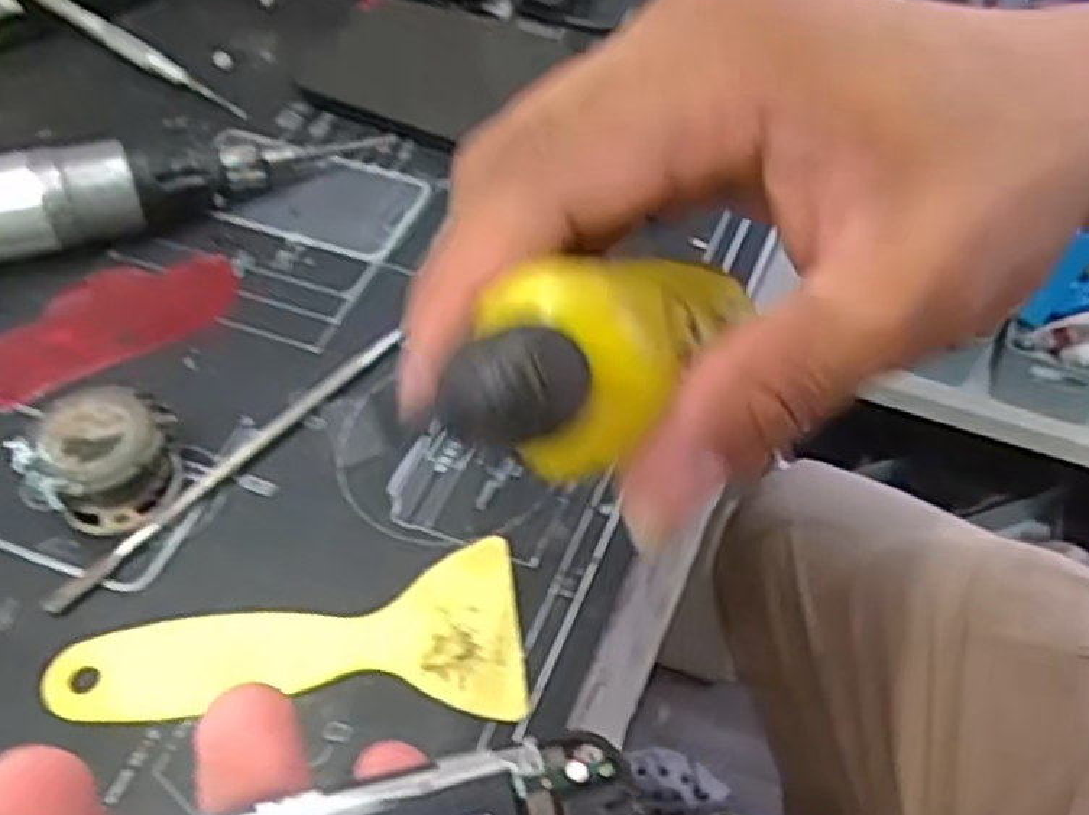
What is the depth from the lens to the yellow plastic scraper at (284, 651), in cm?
28.7
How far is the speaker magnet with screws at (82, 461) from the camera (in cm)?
30.4
